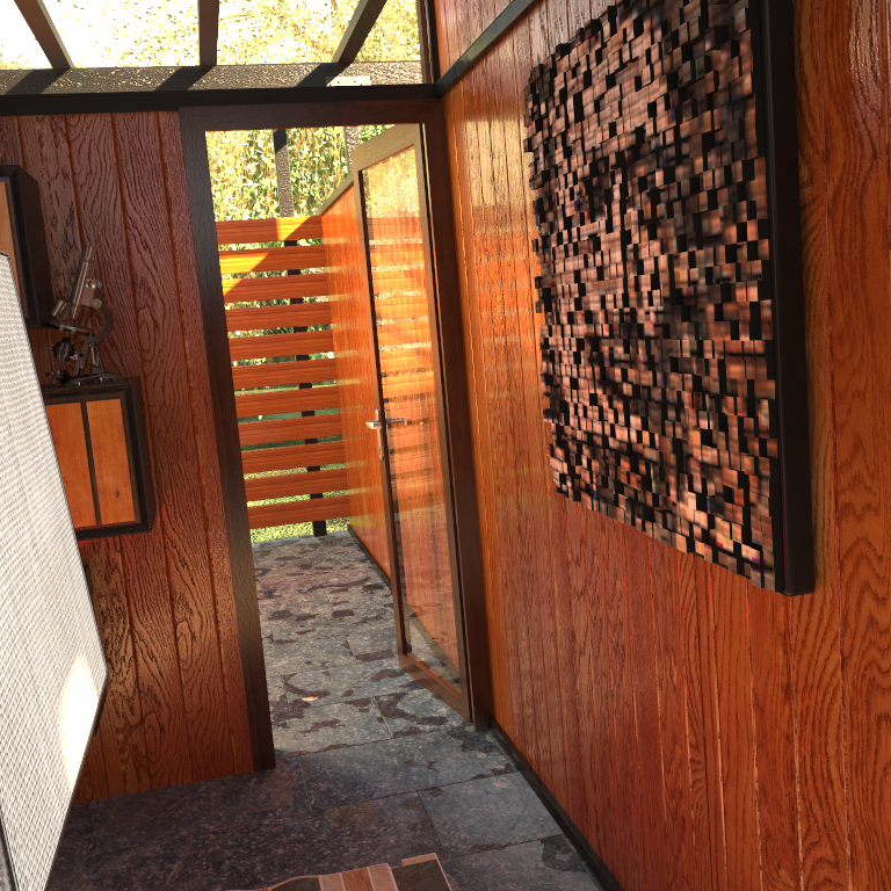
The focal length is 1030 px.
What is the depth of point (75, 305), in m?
2.563
